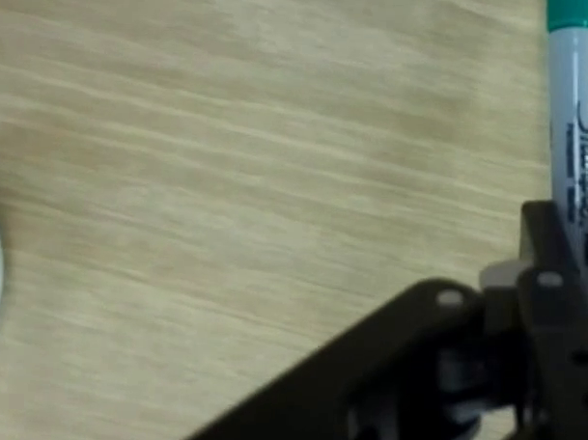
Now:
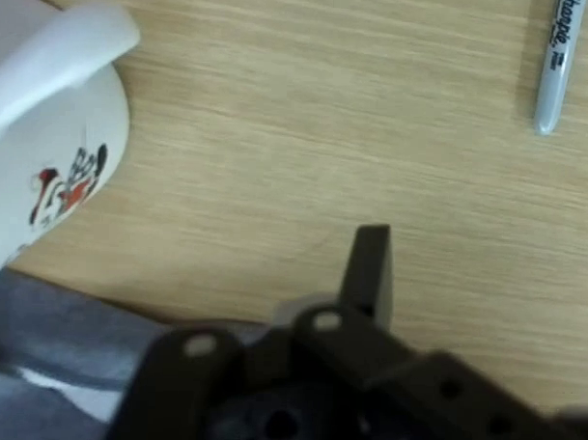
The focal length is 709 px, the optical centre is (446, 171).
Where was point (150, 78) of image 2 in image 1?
[37, 223]
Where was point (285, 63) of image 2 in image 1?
[224, 212]
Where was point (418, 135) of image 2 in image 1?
hidden
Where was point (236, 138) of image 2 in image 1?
[150, 313]
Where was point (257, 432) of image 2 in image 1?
on the gripper
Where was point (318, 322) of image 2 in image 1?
on the gripper
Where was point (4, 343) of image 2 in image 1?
out of view
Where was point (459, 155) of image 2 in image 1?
hidden
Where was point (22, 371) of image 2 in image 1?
out of view
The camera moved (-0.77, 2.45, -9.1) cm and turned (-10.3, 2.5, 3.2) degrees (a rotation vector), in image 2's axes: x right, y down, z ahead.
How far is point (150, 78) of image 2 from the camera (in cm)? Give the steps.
In image 1: (37, 223)
Lens distortion: small
Corrected for the turn = (37, 223) rotated by (10.3, -2.5, -3.2) degrees = (-5, 119)
Shift in x = -5 - 150 = -155 px
Pixels from centre = -5 - 446 = -451 px
Depth = (focal length * move right - pixels from centre * move ahead) / shift = (709 * (-0.77) - (-451) * (-9.1)) / (-155) = (-545.93 - 4104.1) / (-155) = -4650.03 / (-155) = 30.0 cm
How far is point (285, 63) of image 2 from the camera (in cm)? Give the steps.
In image 1: (224, 212)
Lens distortion: small
Corrected for the turn = (224, 212) rotated by (10.3, -2.5, -3.2) degrees = (188, 97)
Shift in x = 188 - 285 = -97 px
Pixels from centre = 188 - 446 = -258 px
Depth = (focal length * move right - pixels from centre * move ahead) / shift = (709 * (-0.77) - (-258) * (-9.1)) / (-97) = (-545.93 - 2347.8) / (-97) = -2893.73 / (-97) = 29.8 cm
